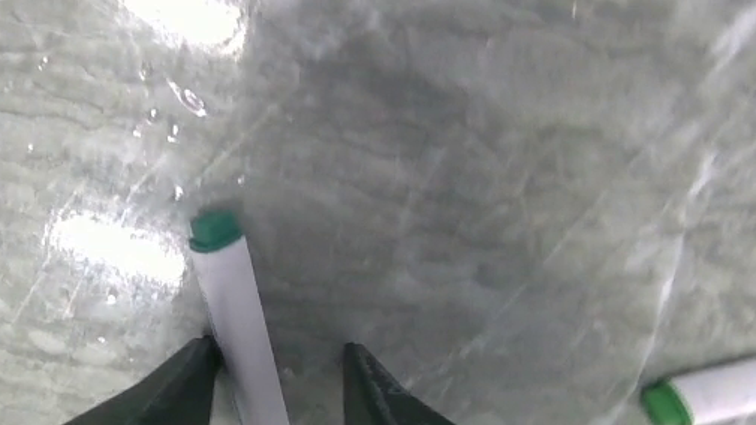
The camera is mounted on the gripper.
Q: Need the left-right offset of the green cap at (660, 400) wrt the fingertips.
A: 10.1 cm to the right
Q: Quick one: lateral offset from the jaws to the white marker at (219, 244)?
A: 1.3 cm to the left
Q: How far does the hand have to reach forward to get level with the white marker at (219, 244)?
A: ~1.2 cm
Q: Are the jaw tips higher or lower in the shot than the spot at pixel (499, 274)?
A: lower
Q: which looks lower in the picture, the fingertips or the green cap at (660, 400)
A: the green cap at (660, 400)
